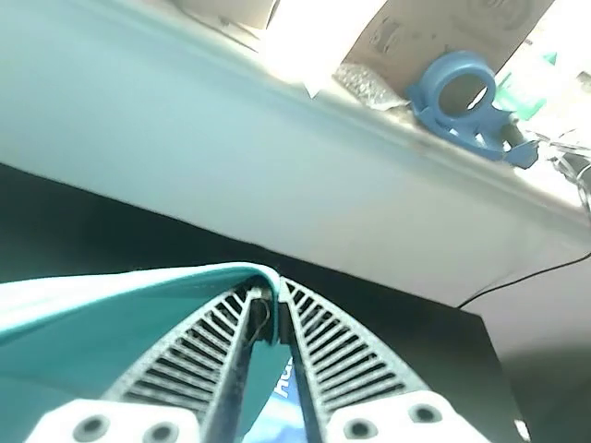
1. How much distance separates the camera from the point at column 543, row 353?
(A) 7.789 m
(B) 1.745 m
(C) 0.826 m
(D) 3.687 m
C
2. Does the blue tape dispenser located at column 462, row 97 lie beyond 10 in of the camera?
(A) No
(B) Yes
B
